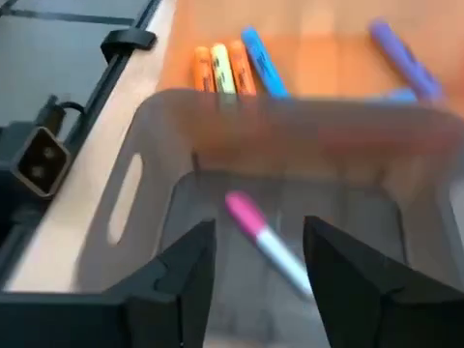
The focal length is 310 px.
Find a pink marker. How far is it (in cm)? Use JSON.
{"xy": [265, 232], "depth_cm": 22.0}
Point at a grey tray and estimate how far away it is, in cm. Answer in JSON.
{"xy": [158, 126], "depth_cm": 20.3}
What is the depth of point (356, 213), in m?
0.226
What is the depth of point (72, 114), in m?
0.292
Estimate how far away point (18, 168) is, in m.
0.212
